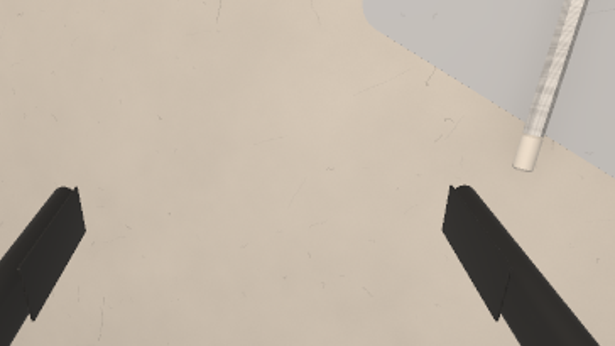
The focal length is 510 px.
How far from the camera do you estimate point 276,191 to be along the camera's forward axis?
244 mm

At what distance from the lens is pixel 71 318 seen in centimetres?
28.8

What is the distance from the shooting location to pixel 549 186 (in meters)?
0.214

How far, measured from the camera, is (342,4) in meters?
0.224

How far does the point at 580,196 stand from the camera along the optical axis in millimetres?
212

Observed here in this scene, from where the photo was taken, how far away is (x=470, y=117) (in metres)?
0.218

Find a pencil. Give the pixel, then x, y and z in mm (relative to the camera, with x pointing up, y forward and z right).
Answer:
(570,19), at (56, 197, 95)

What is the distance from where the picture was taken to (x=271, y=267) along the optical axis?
250mm

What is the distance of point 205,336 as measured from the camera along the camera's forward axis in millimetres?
266

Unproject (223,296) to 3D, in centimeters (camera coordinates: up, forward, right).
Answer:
(-6.4, 25.9, -4.4)
